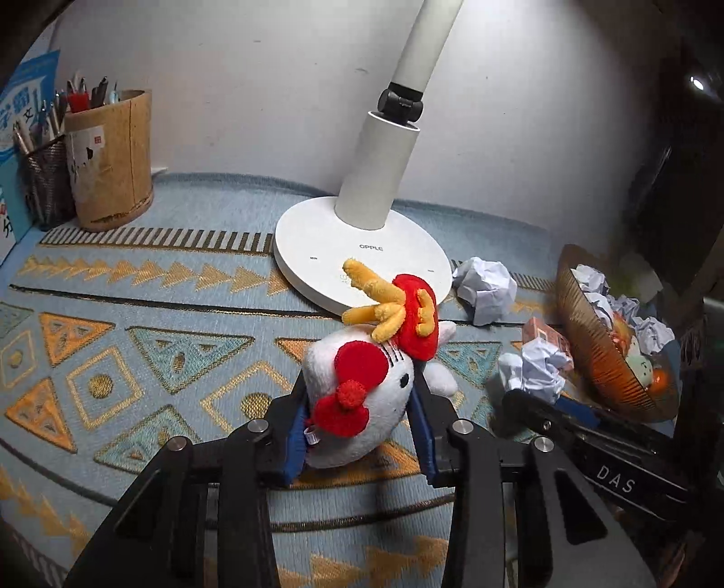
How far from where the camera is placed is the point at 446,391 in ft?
0.381

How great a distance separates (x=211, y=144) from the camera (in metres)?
0.227

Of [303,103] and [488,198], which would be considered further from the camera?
[488,198]

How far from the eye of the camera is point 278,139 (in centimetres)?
24.2

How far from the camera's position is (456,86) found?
21.5 centimetres

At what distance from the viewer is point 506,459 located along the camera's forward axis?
0.063 meters

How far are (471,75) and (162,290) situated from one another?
350 millimetres

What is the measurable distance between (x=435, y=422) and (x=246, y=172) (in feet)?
0.962

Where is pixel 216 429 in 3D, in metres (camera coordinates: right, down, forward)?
(-0.072, 0.065, 0.118)

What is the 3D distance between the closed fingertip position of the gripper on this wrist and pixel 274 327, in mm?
70

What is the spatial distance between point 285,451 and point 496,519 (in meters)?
0.058

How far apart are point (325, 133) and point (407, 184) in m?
0.112

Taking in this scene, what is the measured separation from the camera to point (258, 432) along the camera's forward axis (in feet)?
0.239

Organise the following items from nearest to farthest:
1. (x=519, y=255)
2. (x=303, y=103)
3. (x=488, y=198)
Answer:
(x=303, y=103) < (x=488, y=198) < (x=519, y=255)

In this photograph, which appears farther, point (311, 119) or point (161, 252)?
point (311, 119)

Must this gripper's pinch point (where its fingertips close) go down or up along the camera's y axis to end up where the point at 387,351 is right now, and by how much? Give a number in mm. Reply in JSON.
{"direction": "up", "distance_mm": 18}

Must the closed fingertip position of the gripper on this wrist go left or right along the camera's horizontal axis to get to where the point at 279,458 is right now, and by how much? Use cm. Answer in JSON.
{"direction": "left", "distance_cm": 2.2}

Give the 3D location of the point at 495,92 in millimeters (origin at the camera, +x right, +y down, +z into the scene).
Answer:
(154, -236, 217)

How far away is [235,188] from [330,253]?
0.148 metres

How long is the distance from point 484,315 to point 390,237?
11.0 cm

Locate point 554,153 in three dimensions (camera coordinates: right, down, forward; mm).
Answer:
(275, -209, 276)

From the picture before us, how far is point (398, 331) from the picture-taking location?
10.2 cm

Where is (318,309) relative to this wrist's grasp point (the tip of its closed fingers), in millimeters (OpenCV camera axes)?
(-28, -30, 61)

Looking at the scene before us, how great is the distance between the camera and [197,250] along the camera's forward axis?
0.638 feet

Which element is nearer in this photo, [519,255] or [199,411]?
[199,411]

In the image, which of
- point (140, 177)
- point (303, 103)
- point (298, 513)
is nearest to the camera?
point (298, 513)

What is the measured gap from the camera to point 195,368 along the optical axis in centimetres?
13.5
